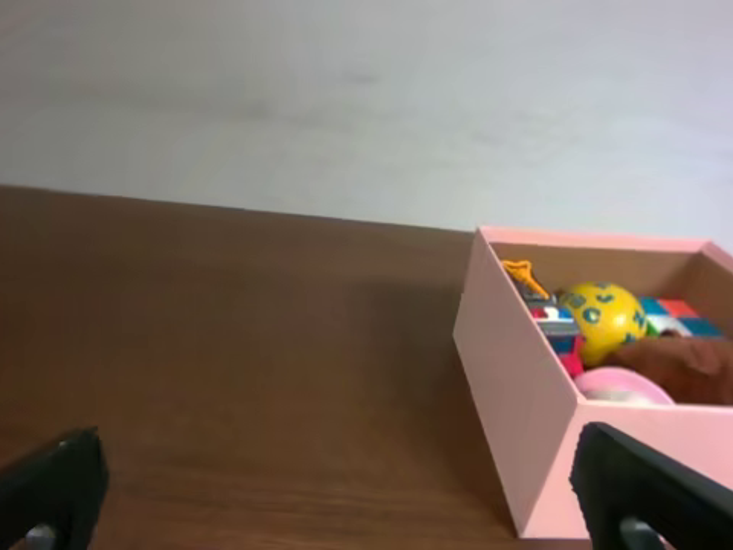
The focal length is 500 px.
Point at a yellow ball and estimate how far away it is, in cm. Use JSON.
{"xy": [605, 307], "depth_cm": 35.8}
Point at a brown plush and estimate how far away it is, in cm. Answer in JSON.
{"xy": [710, 372], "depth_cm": 29.2}
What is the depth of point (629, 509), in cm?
7.9
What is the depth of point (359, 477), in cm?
29.6
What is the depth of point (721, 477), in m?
0.232
